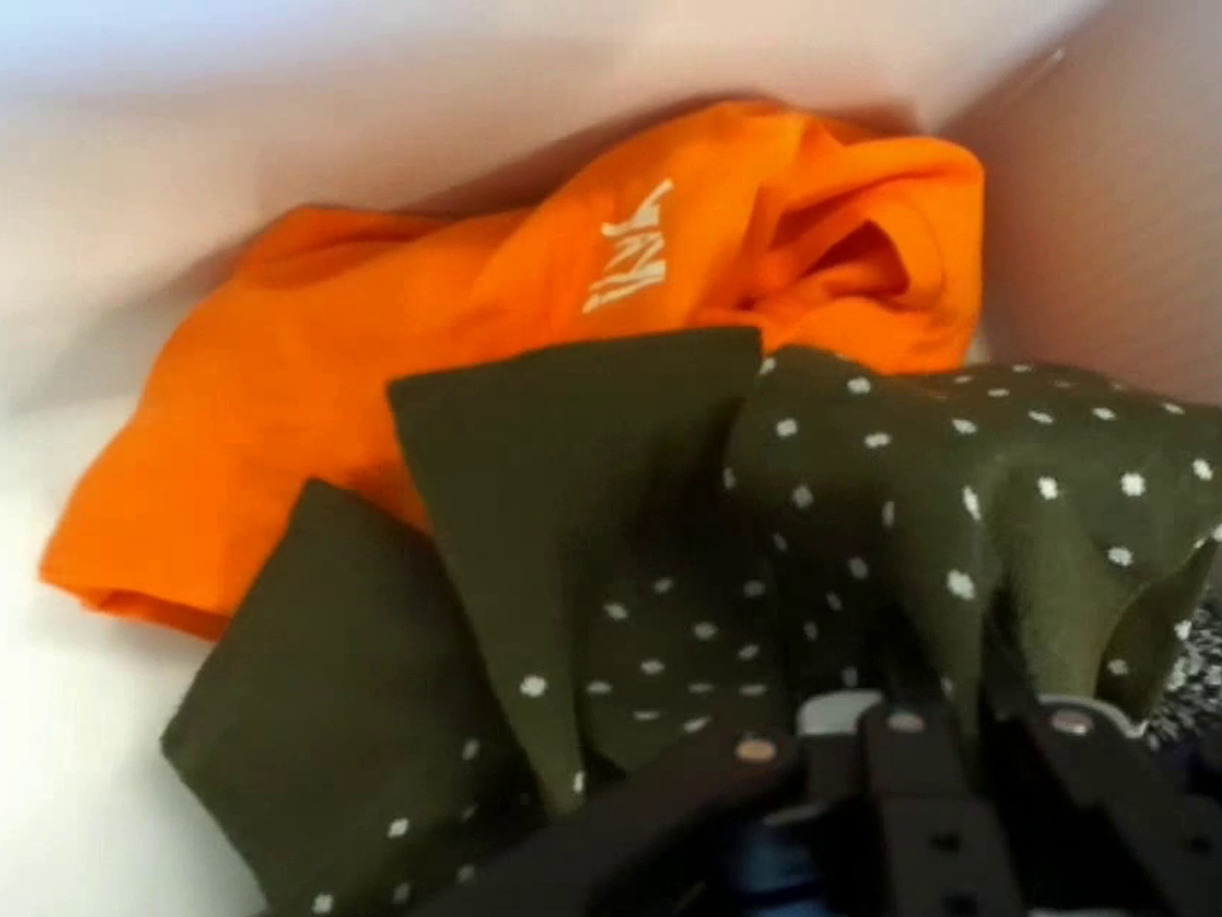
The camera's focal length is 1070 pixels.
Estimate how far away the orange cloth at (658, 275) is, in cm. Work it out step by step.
Real size ~ 22.2 cm
Edge pixels: (74, 490), (976, 159)
Size in pixels = sqrt((976 - 74)**2 + (490 - 159)**2) = 961 px
Depth = focal length * real size / size in pixels = 1070 * 22.2 / 961 = 24.7 cm
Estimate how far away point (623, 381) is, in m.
0.177
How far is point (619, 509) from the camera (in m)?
0.175
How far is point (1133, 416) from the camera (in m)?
0.162
